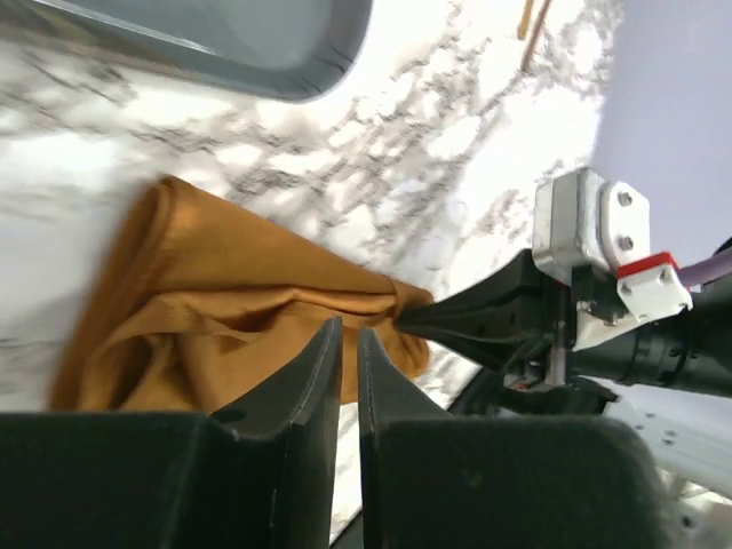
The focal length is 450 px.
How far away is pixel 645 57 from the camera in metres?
0.607

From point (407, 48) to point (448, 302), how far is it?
6.00 inches

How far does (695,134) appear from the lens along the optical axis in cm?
61.0

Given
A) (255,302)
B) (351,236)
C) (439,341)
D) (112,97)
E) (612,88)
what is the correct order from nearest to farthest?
1. (112,97)
2. (255,302)
3. (351,236)
4. (439,341)
5. (612,88)

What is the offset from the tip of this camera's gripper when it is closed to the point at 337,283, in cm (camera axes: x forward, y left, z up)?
(10.2, 1.1, 1.7)

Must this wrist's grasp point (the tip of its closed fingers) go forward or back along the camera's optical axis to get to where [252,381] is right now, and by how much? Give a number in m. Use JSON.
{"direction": "forward", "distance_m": 0.054}

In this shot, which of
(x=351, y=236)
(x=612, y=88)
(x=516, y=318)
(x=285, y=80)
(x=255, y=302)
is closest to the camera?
(x=285, y=80)

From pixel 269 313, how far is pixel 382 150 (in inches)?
4.61

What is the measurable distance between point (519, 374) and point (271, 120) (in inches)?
7.71

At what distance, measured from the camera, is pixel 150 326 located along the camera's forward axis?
0.535 ft

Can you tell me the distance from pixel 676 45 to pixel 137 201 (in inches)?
27.77

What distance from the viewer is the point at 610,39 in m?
0.572

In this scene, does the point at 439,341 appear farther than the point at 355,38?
Yes

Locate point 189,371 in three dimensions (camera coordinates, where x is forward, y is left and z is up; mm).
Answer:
(182, 73, -37)

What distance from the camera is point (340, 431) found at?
0.039 m

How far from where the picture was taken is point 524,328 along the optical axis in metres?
0.219

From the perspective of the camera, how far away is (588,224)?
0.168 metres

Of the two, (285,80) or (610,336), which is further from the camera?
(610,336)

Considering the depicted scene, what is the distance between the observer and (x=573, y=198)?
0.175 m

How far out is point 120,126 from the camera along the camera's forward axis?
0.476ft

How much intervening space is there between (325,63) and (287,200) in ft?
0.206

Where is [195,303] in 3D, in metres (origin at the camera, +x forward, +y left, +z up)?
(0.175, 0.068, -0.009)

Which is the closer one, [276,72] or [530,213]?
[276,72]

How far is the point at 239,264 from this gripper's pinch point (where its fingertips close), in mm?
71

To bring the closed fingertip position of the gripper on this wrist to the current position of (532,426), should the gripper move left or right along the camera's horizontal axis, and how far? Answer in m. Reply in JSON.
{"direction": "right", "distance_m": 0.018}

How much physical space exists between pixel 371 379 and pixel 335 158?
0.528ft

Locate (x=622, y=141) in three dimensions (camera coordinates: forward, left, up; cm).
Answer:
(66.3, -37.9, 20.7)
